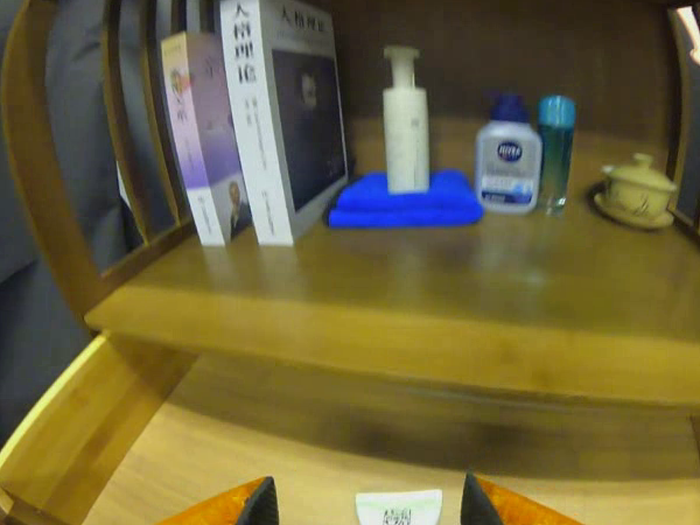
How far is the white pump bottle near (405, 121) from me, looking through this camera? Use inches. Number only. 13.8
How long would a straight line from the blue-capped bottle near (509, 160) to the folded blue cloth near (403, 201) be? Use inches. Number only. 4.4
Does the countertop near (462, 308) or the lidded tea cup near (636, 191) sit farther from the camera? lidded tea cup
